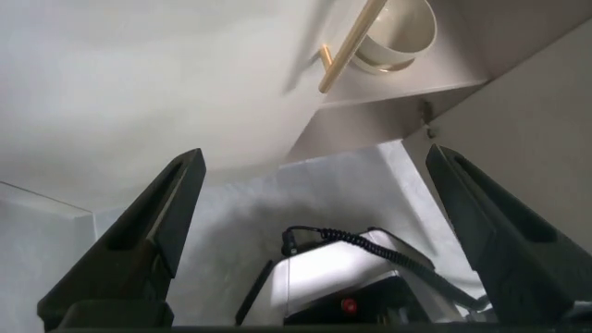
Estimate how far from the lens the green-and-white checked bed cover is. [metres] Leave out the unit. Not in this picture
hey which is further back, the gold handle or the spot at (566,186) spot at (566,186)
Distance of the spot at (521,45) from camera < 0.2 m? No
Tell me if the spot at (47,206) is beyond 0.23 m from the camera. Yes
